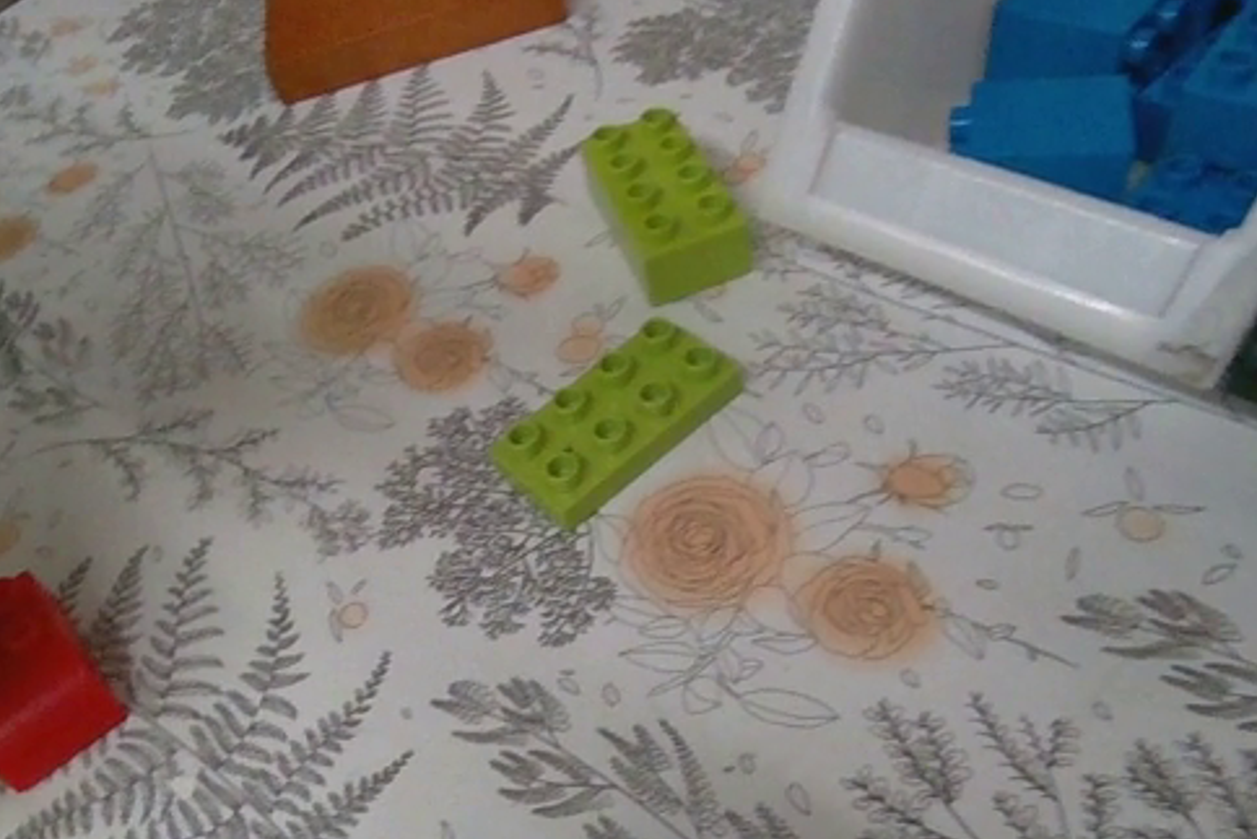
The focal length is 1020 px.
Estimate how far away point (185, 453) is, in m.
0.309
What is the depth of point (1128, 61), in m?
0.275
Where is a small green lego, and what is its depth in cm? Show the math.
Pixel: (619, 419)
Edges: (525, 492), (706, 343)
Size in the image = sqrt((706 - 525)^2 + (492 - 343)^2) = 234 px
Actual size: about 6.3 cm
Distance = focal length * actual size / size in the image = 1020 * 6.3 / 234 = 27.5 cm
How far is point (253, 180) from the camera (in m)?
0.385
